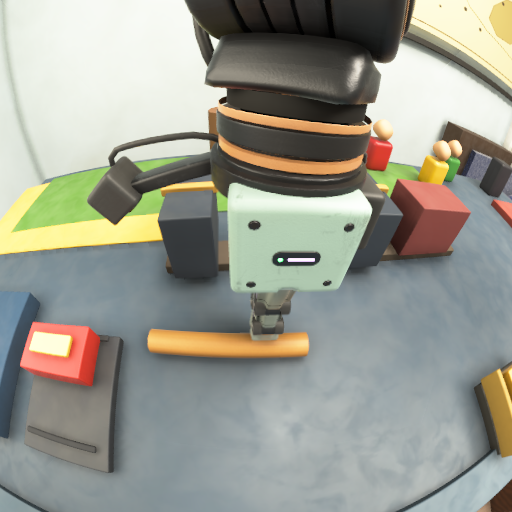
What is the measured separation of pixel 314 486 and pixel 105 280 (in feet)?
1.066

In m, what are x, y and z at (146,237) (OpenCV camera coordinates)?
(-0.157, -0.027, 0.328)

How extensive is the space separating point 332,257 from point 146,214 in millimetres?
347

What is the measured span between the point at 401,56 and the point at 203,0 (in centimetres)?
118.1

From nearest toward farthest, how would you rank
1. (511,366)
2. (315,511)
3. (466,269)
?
(315,511) → (511,366) → (466,269)

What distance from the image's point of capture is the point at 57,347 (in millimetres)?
165

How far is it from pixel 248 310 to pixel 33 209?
20.92 inches

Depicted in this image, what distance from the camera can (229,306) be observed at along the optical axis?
264mm

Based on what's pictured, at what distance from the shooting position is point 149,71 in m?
0.682

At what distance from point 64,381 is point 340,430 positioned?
268 mm

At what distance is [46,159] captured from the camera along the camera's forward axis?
2.715 feet

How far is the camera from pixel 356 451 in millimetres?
158

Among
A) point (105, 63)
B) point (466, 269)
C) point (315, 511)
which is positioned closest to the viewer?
point (315, 511)

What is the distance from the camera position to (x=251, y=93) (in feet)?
0.215

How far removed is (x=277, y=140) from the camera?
6.9cm

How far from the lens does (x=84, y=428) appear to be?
14.5 cm

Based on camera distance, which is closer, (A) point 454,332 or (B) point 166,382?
(B) point 166,382

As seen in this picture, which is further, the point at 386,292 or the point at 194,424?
the point at 386,292

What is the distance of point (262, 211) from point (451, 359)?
0.996 ft

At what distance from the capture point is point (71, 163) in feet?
2.898

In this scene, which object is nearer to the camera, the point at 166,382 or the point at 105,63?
the point at 166,382

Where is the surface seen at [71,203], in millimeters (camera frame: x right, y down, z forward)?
(-374, -106, 392)

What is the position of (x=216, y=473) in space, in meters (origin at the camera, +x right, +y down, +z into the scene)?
(-0.033, 0.181, 0.146)
